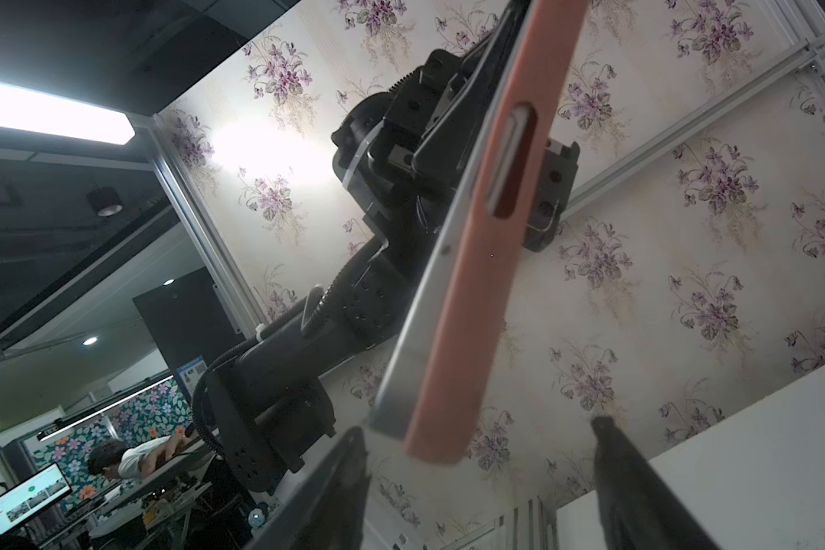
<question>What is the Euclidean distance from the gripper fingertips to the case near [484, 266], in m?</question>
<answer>0.050 m</answer>
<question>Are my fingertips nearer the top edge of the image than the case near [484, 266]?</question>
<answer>no</answer>
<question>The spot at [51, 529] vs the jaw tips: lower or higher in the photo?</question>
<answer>lower</answer>
